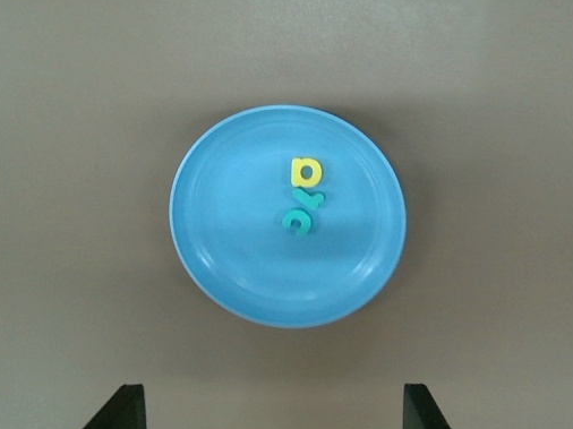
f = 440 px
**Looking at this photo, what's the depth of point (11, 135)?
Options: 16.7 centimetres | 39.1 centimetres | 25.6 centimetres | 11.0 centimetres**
39.1 centimetres

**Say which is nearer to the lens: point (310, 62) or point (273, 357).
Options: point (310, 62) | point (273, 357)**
point (310, 62)

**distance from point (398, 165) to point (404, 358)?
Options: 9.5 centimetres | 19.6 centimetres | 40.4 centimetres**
19.6 centimetres

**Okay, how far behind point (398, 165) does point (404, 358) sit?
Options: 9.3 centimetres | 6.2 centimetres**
6.2 centimetres

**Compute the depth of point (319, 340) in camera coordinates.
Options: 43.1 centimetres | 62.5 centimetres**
43.1 centimetres

